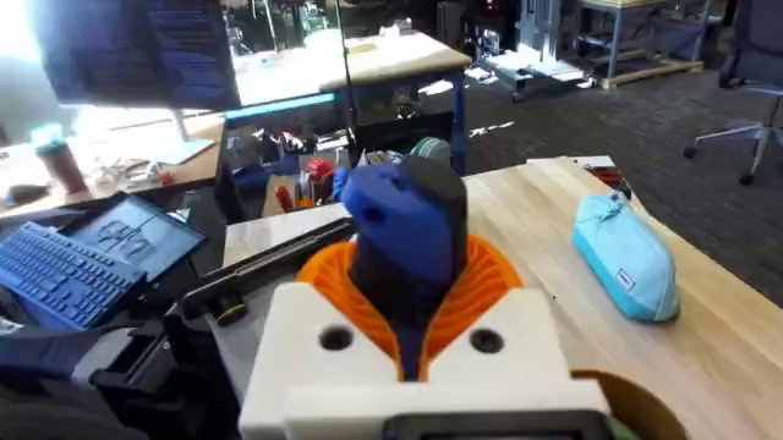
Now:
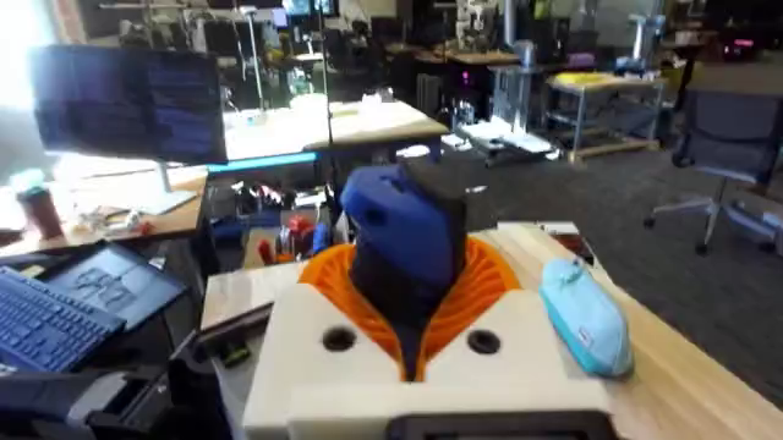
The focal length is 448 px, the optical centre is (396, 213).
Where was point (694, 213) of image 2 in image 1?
[740, 140]
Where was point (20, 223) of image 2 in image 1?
[44, 178]
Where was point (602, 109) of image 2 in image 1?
[641, 28]
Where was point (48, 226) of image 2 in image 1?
[71, 181]
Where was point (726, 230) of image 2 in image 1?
[775, 157]
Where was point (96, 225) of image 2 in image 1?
[117, 178]
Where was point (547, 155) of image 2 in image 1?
[579, 84]
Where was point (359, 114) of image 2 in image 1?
[376, 49]
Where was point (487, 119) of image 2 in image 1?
[514, 47]
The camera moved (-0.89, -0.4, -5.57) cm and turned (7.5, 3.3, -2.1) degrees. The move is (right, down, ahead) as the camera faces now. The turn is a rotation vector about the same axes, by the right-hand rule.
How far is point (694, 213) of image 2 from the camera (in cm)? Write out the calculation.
In image 1: (740, 140)
Lens distortion: small
With the camera's turn undone = (740, 140) rotated by (-7.5, -3.3, 2.1) degrees = (699, 213)
Disparity in x = 699 - 694 = 5 px, too small to triangulate
Depth ≈ 291.2 cm
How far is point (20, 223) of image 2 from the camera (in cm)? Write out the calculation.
In image 1: (44, 178)
Lens distortion: small
With the camera's turn undone = (44, 178) rotated by (-7.5, -3.3, 2.1) degrees = (2, 223)
Disparity in x = 2 - 20 = -18 px
Pixels from centre = 2 - 396 = -394 px
Depth = (focal length * move right - pixels from centre * move ahead) / disparity = (448 * (-0.89) - (-394) * (-5.57)) / (-18) = (-398.72 - 2194.58) / (-18) = -2593.3 / (-18) = 144.1 cm
